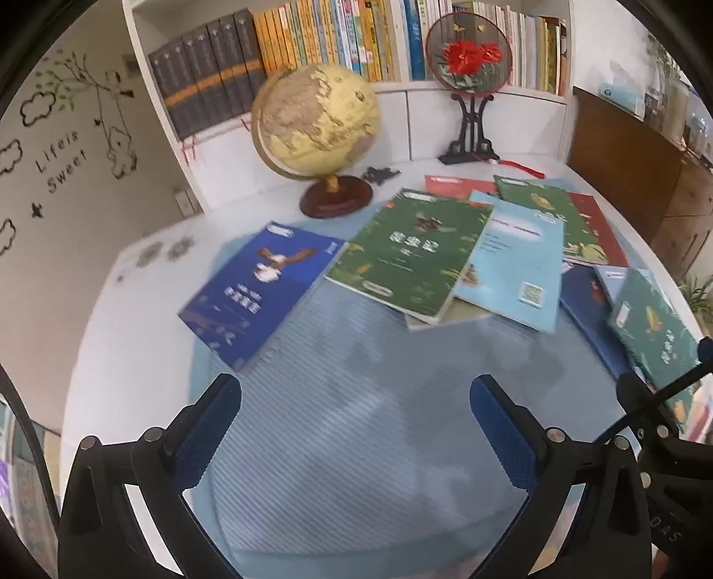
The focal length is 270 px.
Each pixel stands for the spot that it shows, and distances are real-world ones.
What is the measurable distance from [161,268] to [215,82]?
39.1 centimetres

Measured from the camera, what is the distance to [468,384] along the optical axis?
0.791ft

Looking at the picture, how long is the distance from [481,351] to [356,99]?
0.338 m

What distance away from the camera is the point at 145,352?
0.341m

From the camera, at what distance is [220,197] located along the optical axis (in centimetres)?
52.8

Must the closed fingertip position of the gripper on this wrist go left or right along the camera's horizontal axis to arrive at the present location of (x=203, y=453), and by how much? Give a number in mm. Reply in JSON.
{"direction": "left", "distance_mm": 48}

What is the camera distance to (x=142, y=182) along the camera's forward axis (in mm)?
1486

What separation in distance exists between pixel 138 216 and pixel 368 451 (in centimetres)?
208.9

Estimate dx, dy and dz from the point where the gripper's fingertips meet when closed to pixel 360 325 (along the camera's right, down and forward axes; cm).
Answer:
(0.8, -0.4, 17.4)

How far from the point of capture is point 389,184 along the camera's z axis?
1.623ft

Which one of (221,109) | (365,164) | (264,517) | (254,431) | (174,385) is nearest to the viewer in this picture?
(264,517)

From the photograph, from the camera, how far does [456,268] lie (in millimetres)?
300

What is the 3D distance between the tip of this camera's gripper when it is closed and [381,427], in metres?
0.136

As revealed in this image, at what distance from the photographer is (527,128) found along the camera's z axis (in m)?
0.486

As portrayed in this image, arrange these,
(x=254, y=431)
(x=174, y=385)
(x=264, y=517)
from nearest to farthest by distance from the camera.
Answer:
(x=264, y=517)
(x=254, y=431)
(x=174, y=385)

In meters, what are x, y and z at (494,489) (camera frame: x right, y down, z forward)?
(0.125, 0.169, 0.174)

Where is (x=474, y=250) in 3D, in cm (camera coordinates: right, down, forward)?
(14.9, -5.8, 31.1)

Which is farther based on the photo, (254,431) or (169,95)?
(169,95)

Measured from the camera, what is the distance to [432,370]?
258 millimetres

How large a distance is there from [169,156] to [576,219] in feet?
9.194

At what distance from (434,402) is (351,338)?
0.111 metres

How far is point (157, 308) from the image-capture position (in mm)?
397

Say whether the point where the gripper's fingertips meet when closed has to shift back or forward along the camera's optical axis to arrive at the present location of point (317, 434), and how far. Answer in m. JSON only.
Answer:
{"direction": "forward", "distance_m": 0.107}

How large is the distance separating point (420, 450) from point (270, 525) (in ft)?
0.525

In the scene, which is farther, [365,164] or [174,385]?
[365,164]

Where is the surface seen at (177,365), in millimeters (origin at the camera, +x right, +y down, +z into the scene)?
(-243, 94, 315)
